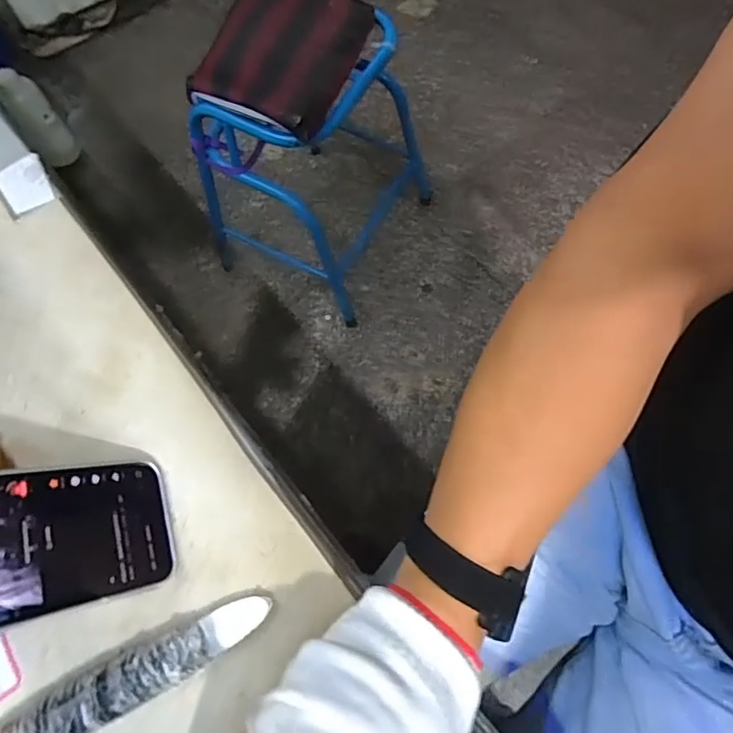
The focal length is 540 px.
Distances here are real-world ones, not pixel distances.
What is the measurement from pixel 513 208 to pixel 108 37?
126.3 centimetres

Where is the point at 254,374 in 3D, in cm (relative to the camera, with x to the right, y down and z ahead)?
(-23.6, 1.5, 115.1)

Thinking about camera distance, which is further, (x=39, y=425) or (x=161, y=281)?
(x=161, y=281)

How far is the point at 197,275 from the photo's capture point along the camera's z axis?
49.34 inches

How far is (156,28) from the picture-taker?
1.550 meters

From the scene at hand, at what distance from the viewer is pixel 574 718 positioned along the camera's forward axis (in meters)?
0.478

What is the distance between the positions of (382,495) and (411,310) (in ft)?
1.322

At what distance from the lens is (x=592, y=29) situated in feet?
4.577

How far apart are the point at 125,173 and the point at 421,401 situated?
95.6 cm

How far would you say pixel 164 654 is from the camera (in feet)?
1.061

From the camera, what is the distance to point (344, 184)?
1.305 metres

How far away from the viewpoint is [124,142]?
1379 mm

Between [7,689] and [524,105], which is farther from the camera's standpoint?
[524,105]

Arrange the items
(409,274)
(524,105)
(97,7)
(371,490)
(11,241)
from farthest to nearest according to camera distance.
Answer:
(97,7) → (524,105) → (409,274) → (371,490) → (11,241)

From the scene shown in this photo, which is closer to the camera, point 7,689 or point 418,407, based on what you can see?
point 7,689

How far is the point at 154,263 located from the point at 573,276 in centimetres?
114.2

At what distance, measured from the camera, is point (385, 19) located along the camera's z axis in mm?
830

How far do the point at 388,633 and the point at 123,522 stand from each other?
0.566ft

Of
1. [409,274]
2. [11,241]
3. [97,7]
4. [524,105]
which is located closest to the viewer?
[11,241]

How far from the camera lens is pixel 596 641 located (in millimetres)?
510

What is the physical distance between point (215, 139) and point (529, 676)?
88.4cm

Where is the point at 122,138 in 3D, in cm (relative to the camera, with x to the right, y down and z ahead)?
(-63.4, -59.6, 138.3)

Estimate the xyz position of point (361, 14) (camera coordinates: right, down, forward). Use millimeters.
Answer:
(-7, -552, 817)
